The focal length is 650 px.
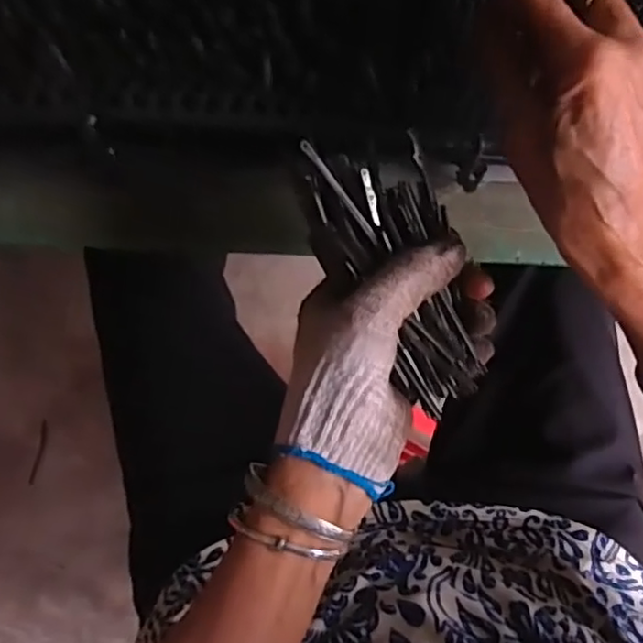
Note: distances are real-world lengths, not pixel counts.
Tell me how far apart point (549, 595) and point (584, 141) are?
0.292 m

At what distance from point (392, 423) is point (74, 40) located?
0.237m

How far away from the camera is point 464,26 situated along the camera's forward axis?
34.8cm

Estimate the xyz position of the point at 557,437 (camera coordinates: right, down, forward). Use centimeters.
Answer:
(19.3, 9.5, 49.1)

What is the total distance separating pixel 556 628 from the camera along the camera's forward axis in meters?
0.355

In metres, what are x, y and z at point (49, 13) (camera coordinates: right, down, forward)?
(-0.119, -0.140, 0.350)

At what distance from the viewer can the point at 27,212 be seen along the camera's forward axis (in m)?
0.459

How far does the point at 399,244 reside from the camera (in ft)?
1.054

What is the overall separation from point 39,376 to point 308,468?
32.31 inches

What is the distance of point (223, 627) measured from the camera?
29.4 cm

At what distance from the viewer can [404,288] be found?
0.989 ft

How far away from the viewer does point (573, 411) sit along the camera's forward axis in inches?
19.23

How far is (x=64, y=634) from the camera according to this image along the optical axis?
0.991m

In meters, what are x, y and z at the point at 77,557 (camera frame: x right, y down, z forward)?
(-0.345, 0.359, 1.024)

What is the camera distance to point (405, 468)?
549 mm

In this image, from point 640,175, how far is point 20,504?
1012mm

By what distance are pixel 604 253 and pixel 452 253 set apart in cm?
7.0
